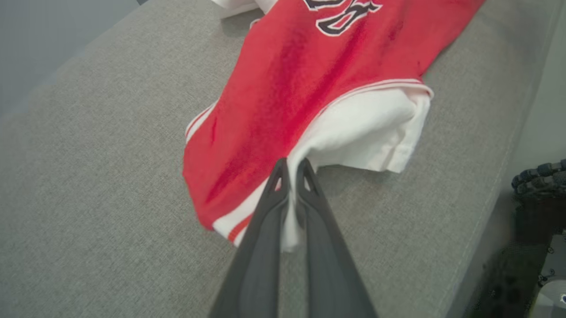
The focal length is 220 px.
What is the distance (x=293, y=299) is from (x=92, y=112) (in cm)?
24.4

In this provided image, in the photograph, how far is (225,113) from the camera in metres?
0.138

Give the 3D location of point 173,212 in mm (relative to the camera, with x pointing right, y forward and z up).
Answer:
(-79, 154, -43)

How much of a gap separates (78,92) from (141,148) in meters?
0.125

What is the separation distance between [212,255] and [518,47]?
347 mm

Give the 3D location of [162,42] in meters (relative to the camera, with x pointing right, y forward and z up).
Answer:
(-0.135, 0.235, 0.124)

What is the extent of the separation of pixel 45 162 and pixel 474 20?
441mm

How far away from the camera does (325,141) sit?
0.107 metres

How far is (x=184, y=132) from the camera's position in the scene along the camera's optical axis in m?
0.179

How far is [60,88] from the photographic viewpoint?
0.765 feet

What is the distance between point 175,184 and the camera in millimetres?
161

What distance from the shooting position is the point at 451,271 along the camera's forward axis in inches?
5.61

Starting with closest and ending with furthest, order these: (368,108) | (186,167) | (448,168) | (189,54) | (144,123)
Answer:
(368,108), (186,167), (448,168), (144,123), (189,54)

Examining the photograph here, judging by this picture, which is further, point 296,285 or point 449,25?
point 449,25

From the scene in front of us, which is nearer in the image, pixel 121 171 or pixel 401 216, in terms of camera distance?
pixel 401 216

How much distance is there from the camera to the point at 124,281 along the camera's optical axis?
0.138 metres

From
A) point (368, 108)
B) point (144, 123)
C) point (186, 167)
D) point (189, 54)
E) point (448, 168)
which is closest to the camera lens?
point (368, 108)

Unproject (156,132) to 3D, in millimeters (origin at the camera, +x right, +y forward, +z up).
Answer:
(-108, 182, 17)

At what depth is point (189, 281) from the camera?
137 mm

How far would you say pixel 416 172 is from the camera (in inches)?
6.27

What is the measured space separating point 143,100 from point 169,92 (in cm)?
2.5

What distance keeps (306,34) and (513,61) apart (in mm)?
218

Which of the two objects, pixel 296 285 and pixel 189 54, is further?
pixel 189 54
